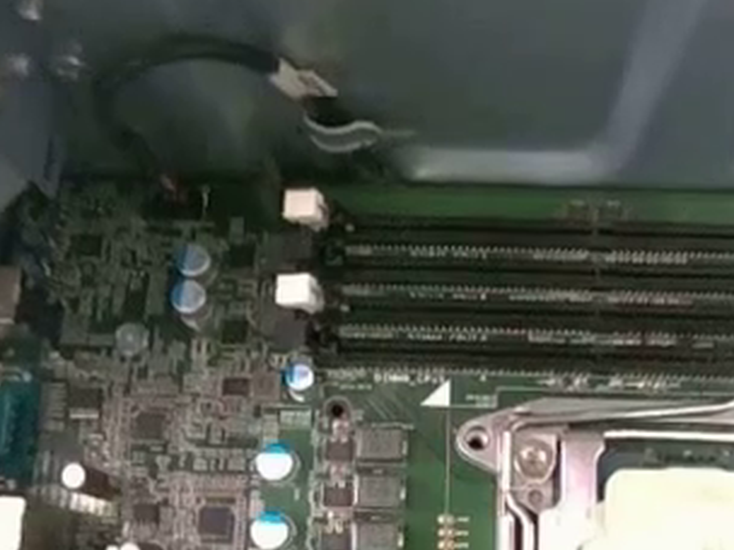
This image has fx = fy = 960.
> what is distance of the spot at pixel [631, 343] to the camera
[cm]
21.8 cm
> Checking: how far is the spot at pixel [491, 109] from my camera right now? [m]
0.210 m
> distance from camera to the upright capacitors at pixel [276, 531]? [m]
0.203 m
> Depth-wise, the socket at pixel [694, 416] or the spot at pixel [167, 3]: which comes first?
The spot at pixel [167, 3]
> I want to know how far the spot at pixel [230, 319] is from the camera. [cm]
22.8 cm
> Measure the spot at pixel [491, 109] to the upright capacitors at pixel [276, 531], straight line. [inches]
4.0 in
